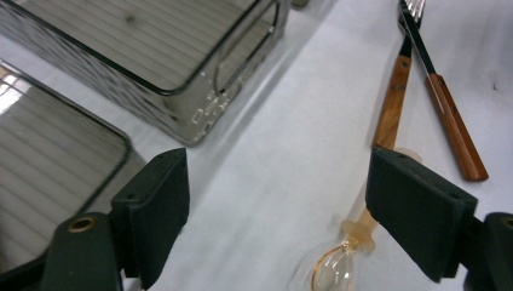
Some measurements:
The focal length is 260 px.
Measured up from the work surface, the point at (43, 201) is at 0 mm.
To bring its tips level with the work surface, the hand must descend 86 mm.
